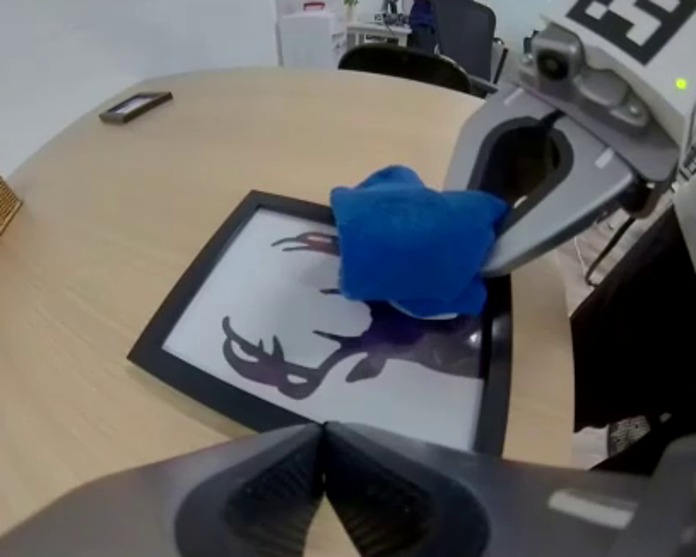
- What depth would a depth sensor at the camera report for the surface at (214, 248)? [centimeters]
= 16.3
- What's the camera depth reading for the cloth at (414, 246)? [centimeters]
= 10.6
- The surface at (281, 419) is how far from the camera? [centimeters]
= 10.6
